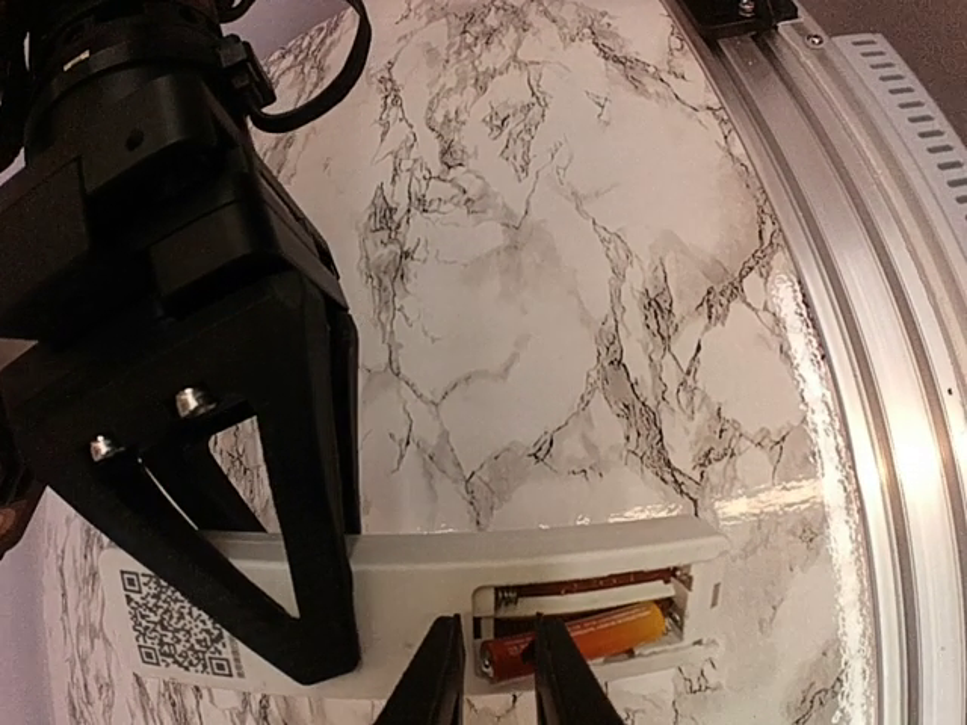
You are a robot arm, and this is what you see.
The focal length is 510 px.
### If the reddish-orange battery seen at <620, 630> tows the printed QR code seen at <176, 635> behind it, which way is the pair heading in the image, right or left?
right

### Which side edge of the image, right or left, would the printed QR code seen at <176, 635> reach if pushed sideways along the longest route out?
right

